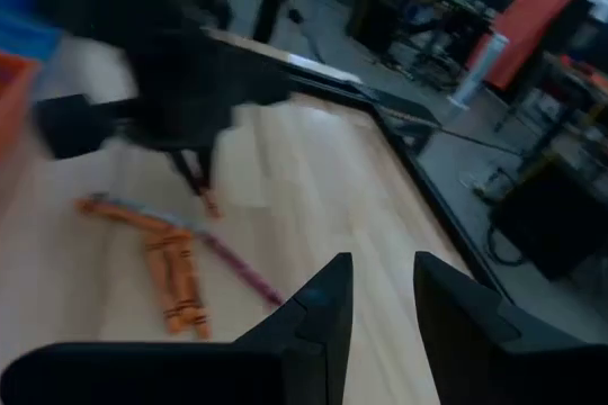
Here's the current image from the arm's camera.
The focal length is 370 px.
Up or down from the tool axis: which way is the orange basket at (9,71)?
up
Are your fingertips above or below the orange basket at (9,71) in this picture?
below
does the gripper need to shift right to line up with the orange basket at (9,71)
no
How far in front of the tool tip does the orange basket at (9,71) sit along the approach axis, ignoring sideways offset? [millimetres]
224
